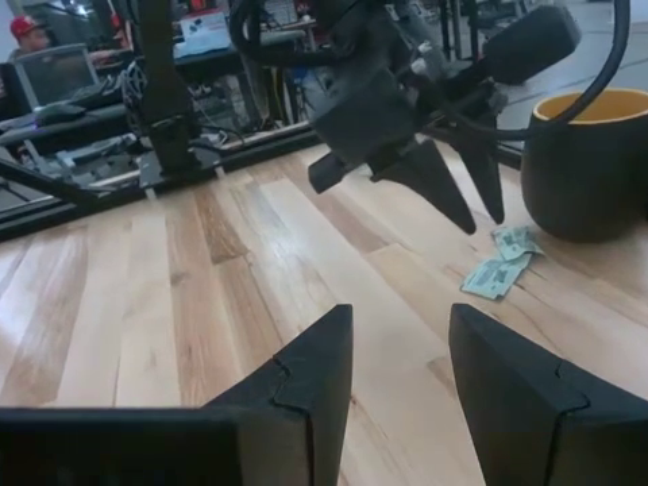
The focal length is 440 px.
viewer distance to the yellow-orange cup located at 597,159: 29.5 centimeters
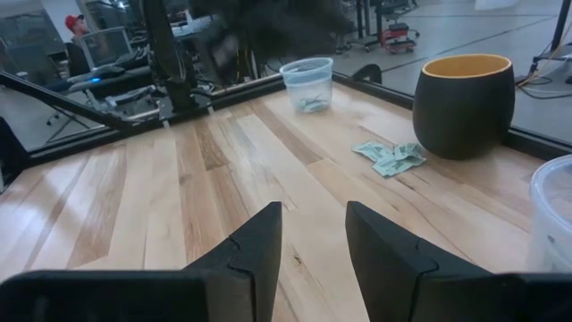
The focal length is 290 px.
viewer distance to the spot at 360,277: 9.1 centimeters
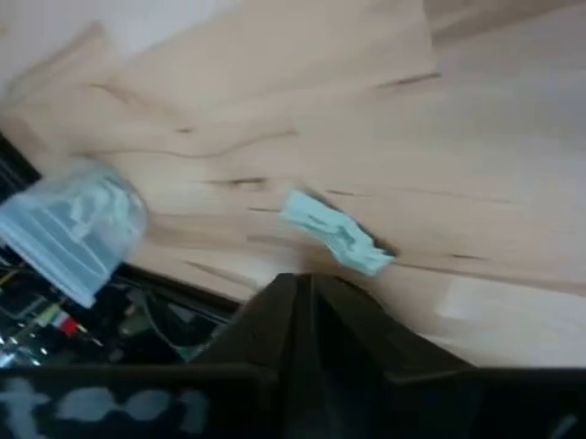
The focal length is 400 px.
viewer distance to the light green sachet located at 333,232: 19.4 centimeters
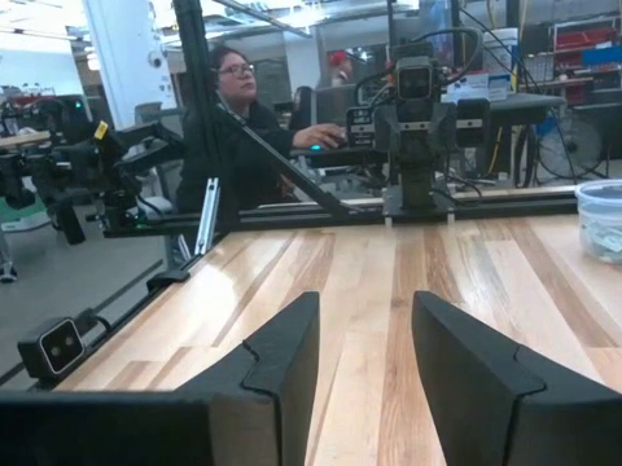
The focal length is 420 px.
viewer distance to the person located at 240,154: 81.5 centimeters
